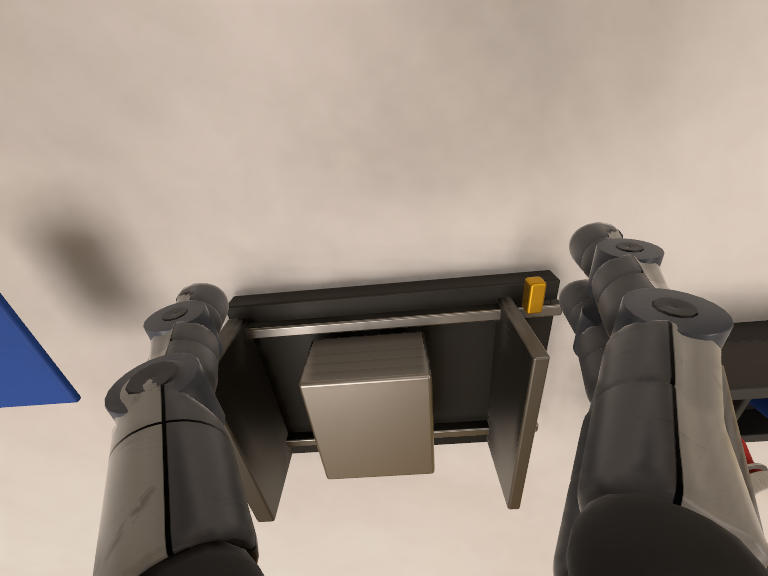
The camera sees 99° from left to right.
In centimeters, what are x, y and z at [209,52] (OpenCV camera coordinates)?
(-9.8, -13.3, 18.4)

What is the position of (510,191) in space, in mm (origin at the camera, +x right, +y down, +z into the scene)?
(86, -66, 222)

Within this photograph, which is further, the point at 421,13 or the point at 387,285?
the point at 387,285

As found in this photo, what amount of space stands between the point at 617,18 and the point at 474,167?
0.334 feet

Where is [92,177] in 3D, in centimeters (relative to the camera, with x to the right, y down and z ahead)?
(-19.4, -7.4, 21.7)

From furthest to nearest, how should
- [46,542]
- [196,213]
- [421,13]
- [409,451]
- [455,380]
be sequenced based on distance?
[46,542]
[455,380]
[409,451]
[196,213]
[421,13]

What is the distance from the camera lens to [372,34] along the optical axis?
18.0 centimetres

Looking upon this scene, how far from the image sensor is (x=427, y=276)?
25.3 cm

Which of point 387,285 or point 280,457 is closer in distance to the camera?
point 387,285

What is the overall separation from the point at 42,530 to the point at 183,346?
0.624 metres

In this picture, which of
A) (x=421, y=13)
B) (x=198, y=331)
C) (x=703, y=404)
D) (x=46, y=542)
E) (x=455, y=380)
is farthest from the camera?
(x=46, y=542)

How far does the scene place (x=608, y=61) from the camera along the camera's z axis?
18.6 centimetres

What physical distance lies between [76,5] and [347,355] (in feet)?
0.823

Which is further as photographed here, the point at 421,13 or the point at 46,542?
the point at 46,542

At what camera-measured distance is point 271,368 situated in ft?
0.906

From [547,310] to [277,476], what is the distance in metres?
0.261

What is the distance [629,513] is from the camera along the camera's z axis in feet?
0.119

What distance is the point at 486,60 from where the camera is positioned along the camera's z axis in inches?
7.31

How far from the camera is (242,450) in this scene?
22.8cm

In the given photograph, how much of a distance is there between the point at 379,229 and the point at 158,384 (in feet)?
0.588

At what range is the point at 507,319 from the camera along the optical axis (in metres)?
0.222

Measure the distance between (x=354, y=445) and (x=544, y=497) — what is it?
1.001 ft

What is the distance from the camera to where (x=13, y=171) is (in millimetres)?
215
